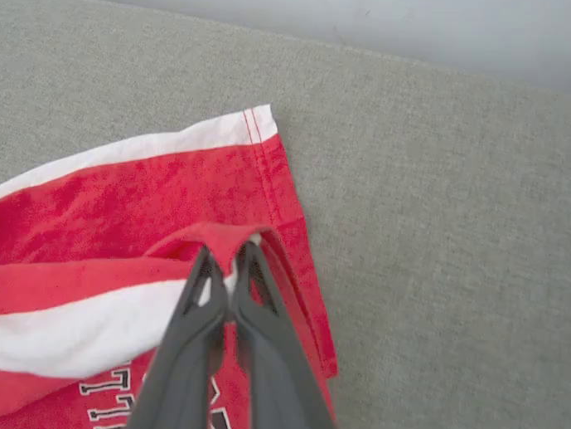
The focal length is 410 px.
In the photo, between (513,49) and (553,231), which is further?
(513,49)

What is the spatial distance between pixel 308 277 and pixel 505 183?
0.361 ft

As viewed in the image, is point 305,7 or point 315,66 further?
point 305,7

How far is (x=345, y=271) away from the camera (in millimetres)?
206

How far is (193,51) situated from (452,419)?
0.268m

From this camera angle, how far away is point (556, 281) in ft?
0.639

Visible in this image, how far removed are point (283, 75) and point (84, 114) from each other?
0.451ft

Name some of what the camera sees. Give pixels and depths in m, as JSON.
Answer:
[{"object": "garment", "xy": [51, 234], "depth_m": 0.207}]

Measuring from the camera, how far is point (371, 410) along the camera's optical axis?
0.589 feet

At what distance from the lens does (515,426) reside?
6.79 inches

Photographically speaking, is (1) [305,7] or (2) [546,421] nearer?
(2) [546,421]

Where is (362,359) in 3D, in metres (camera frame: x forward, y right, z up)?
(0.188, 0.035, -0.066)

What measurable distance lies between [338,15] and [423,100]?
155 millimetres

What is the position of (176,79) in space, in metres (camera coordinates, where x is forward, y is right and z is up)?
(0.276, -0.076, 0.094)

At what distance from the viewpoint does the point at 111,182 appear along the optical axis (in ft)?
0.740

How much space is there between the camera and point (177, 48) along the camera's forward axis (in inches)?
11.35

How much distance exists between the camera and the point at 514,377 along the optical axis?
0.180m

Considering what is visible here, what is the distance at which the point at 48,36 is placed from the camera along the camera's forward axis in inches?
11.39
